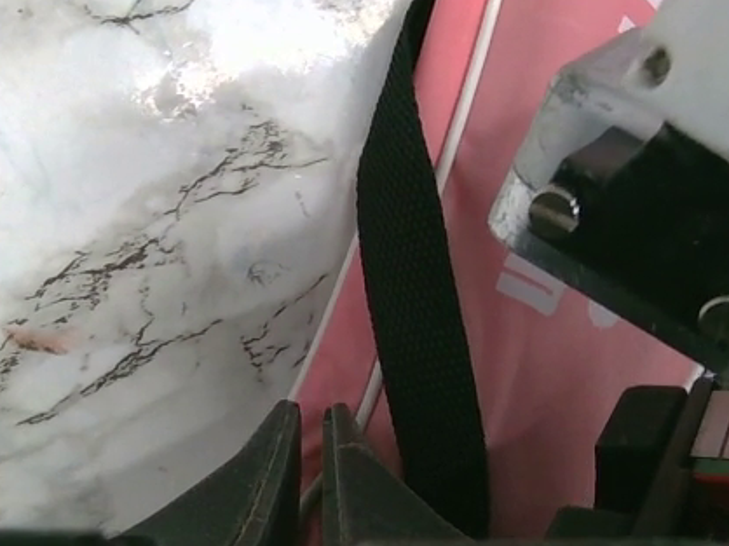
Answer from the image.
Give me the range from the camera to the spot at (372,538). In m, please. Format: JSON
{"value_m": 0.077}
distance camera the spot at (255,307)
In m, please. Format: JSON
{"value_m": 0.160}
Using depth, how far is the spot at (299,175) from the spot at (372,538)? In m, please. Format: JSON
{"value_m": 0.104}
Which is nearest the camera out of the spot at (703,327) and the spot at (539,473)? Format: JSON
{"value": "spot at (703,327)"}
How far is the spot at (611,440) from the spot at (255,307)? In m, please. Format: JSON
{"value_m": 0.083}
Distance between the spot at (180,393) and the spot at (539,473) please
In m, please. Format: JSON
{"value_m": 0.090}
